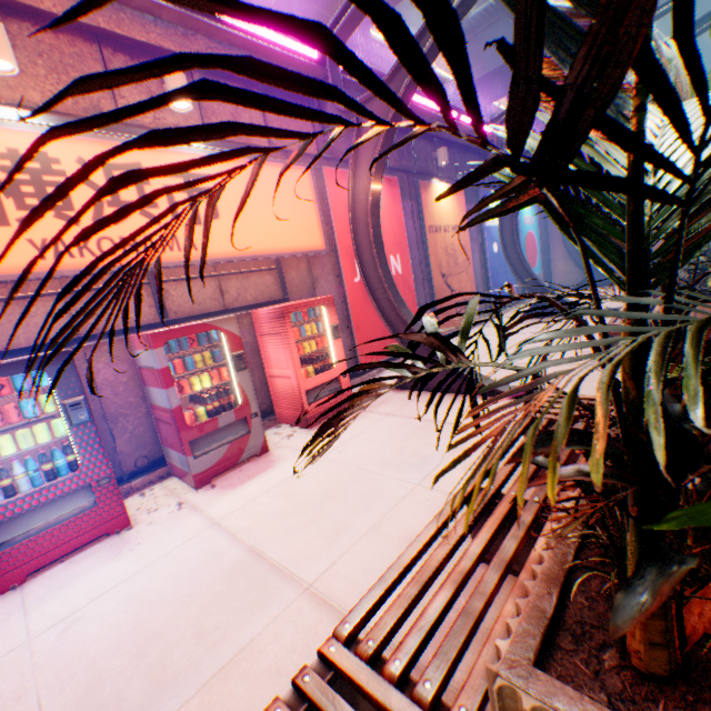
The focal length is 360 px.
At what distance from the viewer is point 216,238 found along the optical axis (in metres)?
5.48

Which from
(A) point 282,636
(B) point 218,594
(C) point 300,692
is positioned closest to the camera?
(C) point 300,692

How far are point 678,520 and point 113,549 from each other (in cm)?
458

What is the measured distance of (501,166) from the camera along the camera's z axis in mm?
765

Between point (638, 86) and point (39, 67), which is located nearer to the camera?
point (638, 86)

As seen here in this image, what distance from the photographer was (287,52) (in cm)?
561

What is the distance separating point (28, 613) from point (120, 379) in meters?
2.65

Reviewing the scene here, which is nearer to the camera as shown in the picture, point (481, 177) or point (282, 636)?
point (481, 177)

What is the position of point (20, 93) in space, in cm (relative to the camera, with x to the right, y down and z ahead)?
(-385, -300, 408)

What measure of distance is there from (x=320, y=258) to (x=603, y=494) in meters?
6.97

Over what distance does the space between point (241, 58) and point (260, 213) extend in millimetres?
5921

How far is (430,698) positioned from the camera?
51.3 inches

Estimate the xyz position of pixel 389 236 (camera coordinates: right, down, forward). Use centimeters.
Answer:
(84, -295, 879)

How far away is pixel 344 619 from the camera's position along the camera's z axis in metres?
1.67

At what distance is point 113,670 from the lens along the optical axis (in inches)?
91.1

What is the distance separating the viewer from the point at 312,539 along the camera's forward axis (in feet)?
10.5

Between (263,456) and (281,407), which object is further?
(281,407)

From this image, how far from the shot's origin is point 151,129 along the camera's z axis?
201 inches

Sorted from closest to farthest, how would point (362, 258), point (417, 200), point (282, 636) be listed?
1. point (282, 636)
2. point (362, 258)
3. point (417, 200)

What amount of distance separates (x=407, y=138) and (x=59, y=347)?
3.65ft

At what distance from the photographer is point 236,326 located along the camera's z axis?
4883mm

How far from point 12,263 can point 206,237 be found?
4249 mm

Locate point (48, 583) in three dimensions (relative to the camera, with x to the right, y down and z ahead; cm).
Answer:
(-283, 210, 328)
